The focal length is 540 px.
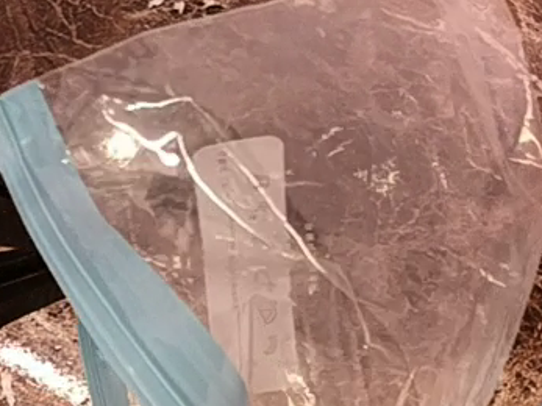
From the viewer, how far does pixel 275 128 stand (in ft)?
0.831

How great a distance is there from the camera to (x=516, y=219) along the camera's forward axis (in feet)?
0.787

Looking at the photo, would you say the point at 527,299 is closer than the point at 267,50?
Yes

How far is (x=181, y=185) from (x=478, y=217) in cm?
14.2

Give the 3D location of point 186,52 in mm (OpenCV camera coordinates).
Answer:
(-42, -77, 263)

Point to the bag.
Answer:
[378,185]

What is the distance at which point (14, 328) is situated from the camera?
24.8 cm

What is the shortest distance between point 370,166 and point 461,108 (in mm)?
55

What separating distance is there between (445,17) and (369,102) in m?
0.065

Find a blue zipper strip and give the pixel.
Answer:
(128, 294)

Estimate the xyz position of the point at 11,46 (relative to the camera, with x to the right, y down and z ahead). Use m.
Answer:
(-0.147, -0.090, 0.273)

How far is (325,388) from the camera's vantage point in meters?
0.229

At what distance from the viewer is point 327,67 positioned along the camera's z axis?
0.257m

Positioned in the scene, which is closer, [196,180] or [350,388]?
[350,388]

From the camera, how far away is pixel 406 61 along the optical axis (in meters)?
0.254

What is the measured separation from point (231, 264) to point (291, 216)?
35mm

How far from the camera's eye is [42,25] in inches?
10.74

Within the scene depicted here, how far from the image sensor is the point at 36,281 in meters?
0.158
